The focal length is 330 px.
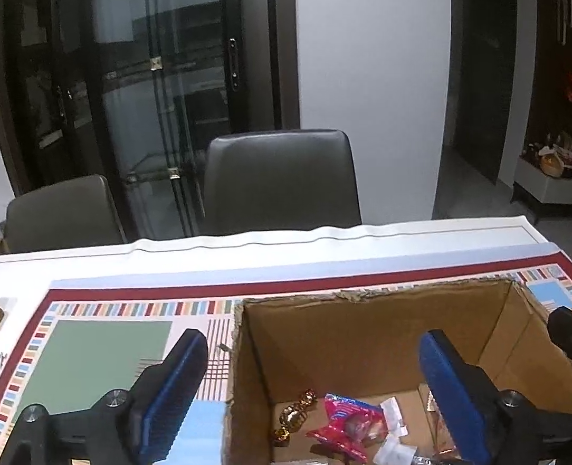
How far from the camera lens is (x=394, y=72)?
1072 millimetres

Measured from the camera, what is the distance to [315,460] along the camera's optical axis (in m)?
0.224

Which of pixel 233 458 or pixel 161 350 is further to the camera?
pixel 161 350

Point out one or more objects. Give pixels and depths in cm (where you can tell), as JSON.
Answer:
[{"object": "open-topped cardboard box", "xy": [260, 395]}, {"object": "open cardboard box", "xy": [370, 310], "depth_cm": 23.4}, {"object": "wrapped snacks", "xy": [349, 427], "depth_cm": 23.5}]

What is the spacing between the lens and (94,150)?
1396 mm

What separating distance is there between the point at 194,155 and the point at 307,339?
1298mm

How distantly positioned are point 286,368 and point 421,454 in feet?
0.505

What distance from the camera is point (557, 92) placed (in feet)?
5.248

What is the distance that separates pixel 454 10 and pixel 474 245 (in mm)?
3252

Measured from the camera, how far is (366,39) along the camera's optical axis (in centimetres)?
100.9

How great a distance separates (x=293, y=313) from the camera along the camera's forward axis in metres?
0.235

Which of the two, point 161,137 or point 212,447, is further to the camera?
point 161,137

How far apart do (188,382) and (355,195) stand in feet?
2.435

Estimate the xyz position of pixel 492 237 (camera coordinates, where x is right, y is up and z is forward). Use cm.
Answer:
(38.8, -0.6, 52.7)

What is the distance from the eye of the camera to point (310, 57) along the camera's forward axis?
105.8cm

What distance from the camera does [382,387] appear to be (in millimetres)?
287

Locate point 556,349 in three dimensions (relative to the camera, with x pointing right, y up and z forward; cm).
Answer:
(19.5, -8.4, 16.3)

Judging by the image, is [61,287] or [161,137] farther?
[161,137]
